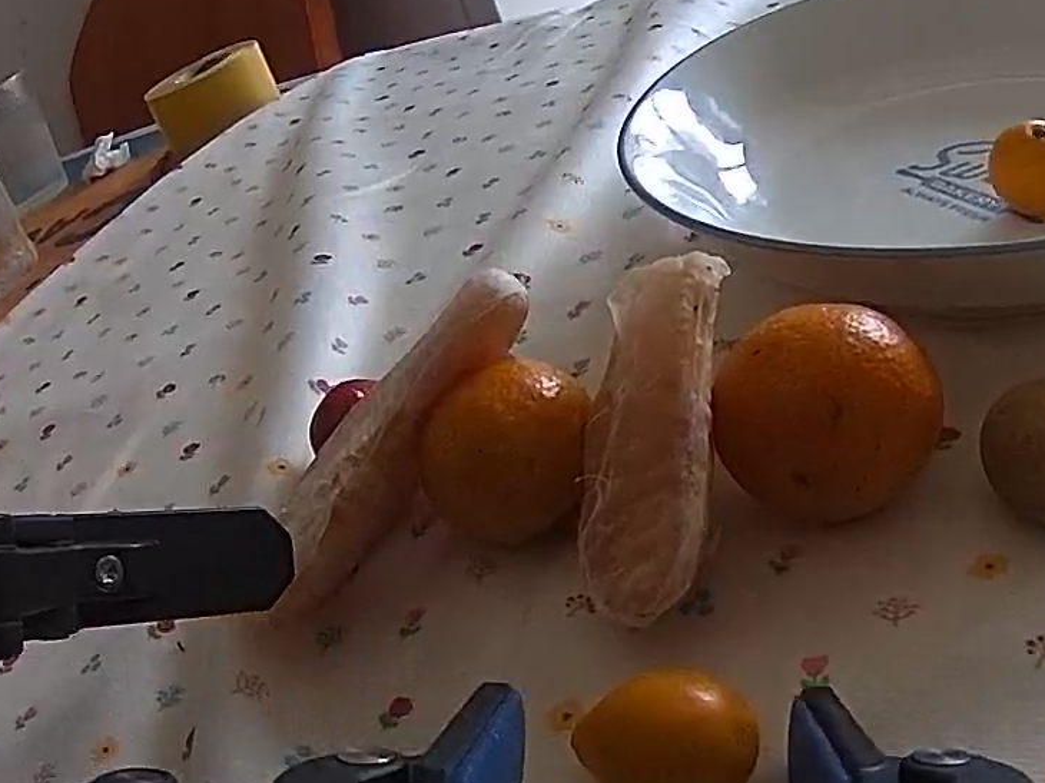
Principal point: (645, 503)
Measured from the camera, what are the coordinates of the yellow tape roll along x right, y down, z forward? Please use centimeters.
(-25.9, -22.0, 57.6)
